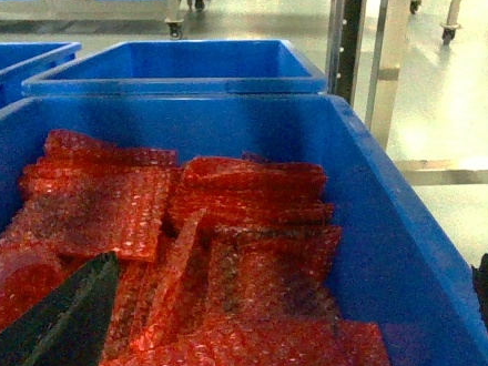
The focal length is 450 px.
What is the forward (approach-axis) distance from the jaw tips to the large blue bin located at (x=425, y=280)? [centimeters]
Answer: 7.5cm.
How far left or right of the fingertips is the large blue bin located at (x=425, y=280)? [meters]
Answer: 0.069m right.
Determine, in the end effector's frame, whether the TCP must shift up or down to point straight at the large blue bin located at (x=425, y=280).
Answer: Down.
